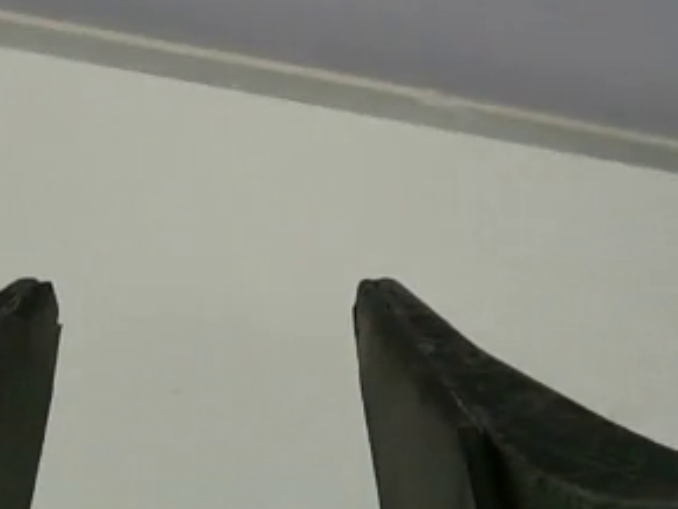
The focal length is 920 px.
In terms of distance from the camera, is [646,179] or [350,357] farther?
[646,179]

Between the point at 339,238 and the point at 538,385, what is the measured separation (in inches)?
17.45

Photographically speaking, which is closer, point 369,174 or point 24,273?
point 24,273

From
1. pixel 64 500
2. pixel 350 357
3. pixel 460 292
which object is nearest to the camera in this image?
pixel 64 500

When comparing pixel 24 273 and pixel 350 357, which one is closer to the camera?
pixel 24 273

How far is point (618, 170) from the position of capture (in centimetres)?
64.8

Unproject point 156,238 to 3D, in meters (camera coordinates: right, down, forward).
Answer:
(-0.102, -0.009, 0.502)

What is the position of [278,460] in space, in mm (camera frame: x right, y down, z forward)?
(-31, 101, 459)

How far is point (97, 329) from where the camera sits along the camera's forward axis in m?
0.464

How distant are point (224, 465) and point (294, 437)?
40 mm

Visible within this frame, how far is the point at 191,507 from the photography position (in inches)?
17.06

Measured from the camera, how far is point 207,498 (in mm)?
438

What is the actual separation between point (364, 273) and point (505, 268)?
91 millimetres

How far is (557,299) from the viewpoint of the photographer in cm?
56.8

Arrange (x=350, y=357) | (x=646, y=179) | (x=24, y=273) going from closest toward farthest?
1. (x=24, y=273)
2. (x=350, y=357)
3. (x=646, y=179)

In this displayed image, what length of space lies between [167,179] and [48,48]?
0.128 metres

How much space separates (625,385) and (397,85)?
9.46 inches

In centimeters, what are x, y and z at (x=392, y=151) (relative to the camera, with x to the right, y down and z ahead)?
(3.3, -6.7, 59.3)

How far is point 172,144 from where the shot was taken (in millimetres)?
541

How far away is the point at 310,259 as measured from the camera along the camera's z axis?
1.733 feet

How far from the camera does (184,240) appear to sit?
1.666ft

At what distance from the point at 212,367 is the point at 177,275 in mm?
56

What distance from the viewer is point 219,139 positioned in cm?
55.3
